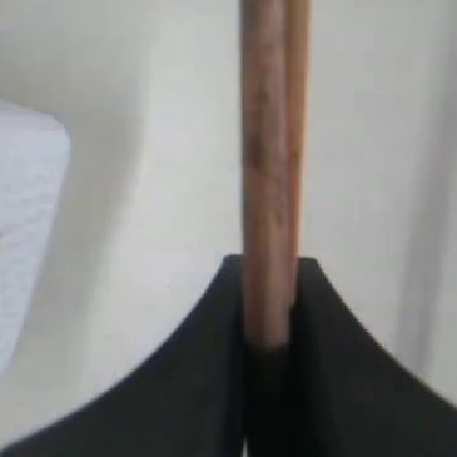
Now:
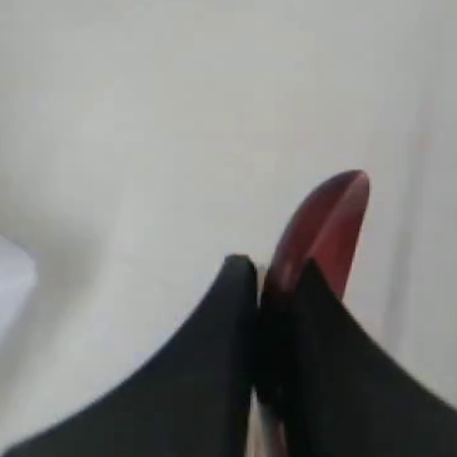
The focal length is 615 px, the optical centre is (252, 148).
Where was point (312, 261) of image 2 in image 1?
on the gripper
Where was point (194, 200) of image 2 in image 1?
[220, 76]
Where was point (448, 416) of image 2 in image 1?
on the gripper
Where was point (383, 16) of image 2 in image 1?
out of view
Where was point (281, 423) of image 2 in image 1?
on the gripper
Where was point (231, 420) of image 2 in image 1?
on the gripper
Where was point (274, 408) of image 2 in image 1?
on the gripper
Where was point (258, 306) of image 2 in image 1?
on the gripper
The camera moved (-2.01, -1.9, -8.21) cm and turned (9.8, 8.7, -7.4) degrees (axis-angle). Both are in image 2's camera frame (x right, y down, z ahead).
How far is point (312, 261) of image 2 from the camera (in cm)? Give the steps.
Same point in image 1: it moves with the camera, so can't triangulate
Depth by eye ≈ 11.4 cm
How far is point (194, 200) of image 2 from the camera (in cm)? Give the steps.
Same point in image 1: (220, 76)
Lens distortion: small
Corrected for the turn = (220, 76) rotated by (-9.8, -8.7, 7.4) degrees = (128, 171)
Parallax in x = 128 − 194 = -66 px
Pixels from centre = 128 − 252 = -124 px
Depth = (focal length × move right − pixels from centre × move ahead) ÷ parallax = (615 × (-2.01) − (-124) × (-8.21)) ÷ (-66) = (-1236.15 − 1018.04) ÷ (-66) = -2254.19 ÷ (-66) = 34.2 cm
